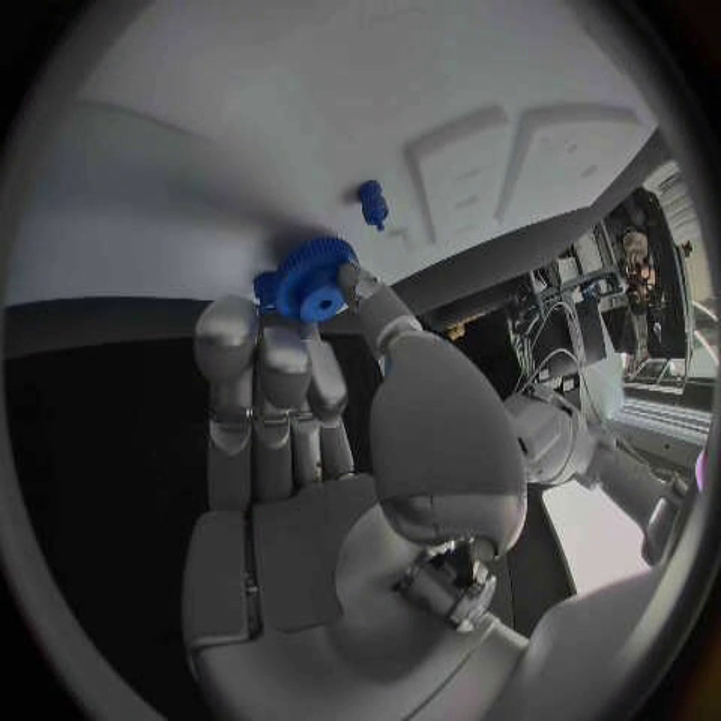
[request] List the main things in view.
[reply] robot hand, blue gear, small blue part, pale surface, cables and equipment
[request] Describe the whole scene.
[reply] A grey robotic hand holds a blue toothed gear by the edge of a pale surface, where a smaller blue part also sits. Cables and assorted equipment are visible in the background on the right. The view is circular and distorted, with dark edges.
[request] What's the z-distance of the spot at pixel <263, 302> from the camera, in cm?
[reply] ~13.9 centimeters
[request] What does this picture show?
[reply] A grey robot hand with jointed fingers gripping a blue gear next to a pale surface, seen through a wide-angle camera.
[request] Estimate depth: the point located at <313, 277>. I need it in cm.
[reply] ~12.1 centimeters
